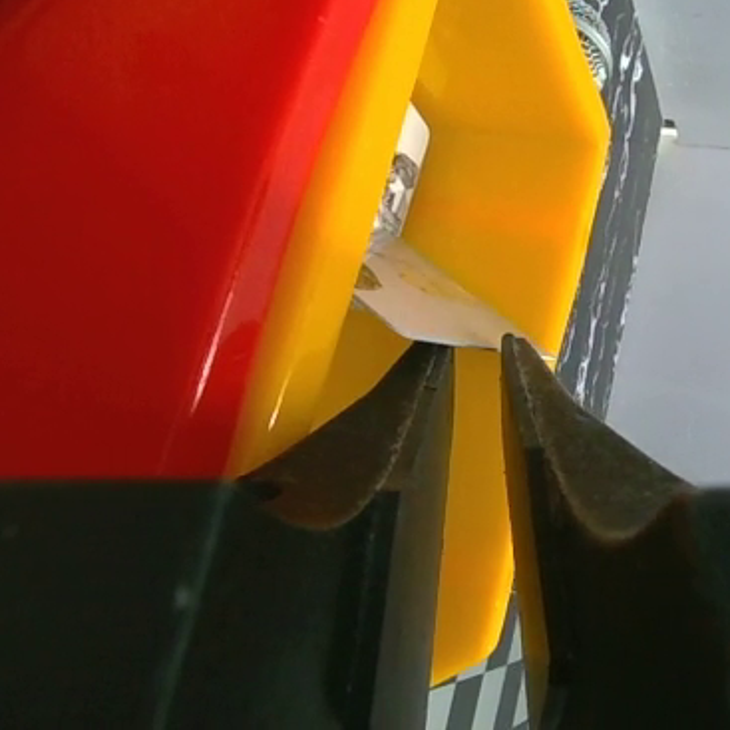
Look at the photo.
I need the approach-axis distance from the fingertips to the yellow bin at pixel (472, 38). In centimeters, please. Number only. 6.8
